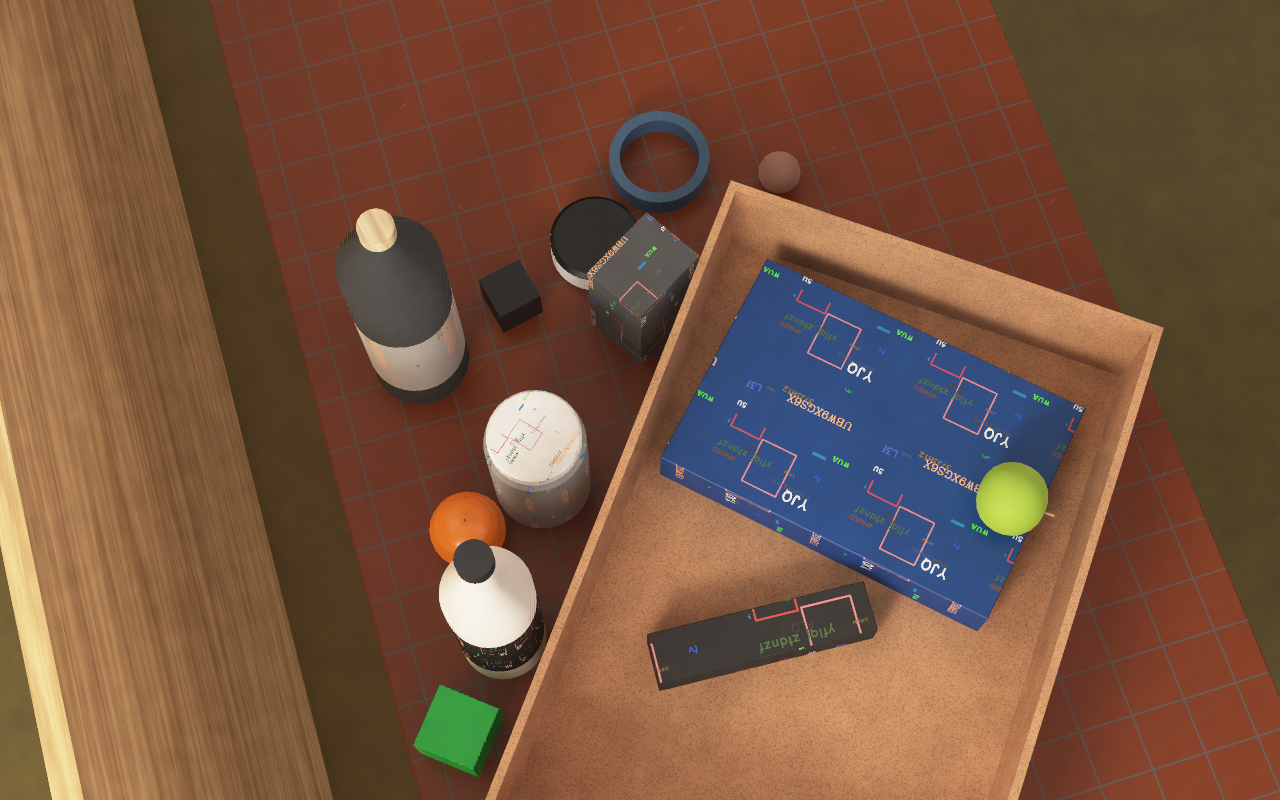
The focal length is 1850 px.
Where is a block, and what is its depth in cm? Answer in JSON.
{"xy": [511, 296], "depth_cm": 170.8}
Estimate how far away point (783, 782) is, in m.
1.607
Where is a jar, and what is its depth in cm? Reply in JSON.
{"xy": [538, 458], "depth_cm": 154.6}
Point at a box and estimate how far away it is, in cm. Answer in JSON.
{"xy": [865, 441], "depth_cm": 164.5}
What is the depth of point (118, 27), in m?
2.575
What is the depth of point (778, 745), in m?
1.617
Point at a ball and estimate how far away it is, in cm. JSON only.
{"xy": [779, 172], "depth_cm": 175.0}
